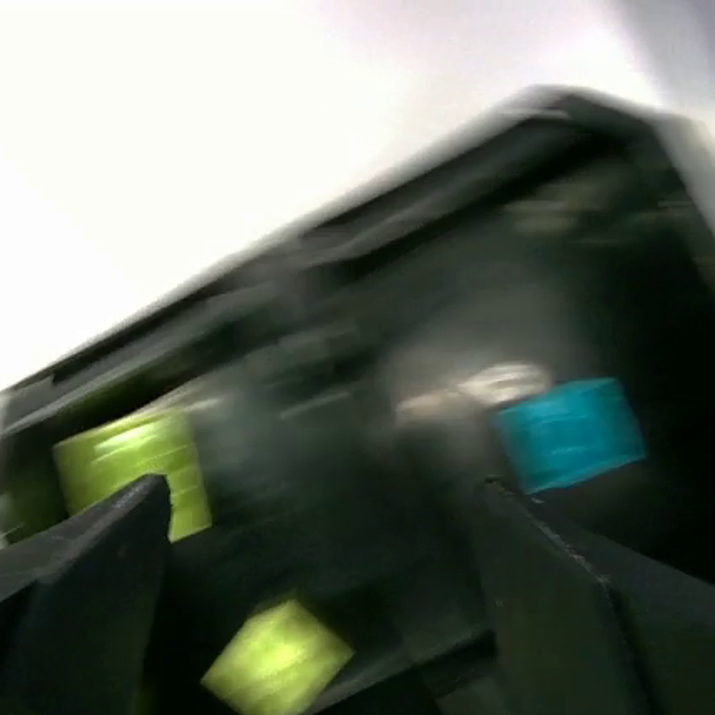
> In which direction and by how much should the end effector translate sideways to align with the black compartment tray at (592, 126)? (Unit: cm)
Right: 8.9 cm.
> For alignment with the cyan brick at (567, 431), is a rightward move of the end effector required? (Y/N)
Y.
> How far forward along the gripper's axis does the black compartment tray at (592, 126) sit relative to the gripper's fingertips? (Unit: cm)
12.5 cm.
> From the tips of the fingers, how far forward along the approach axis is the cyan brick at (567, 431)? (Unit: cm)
7.6 cm.
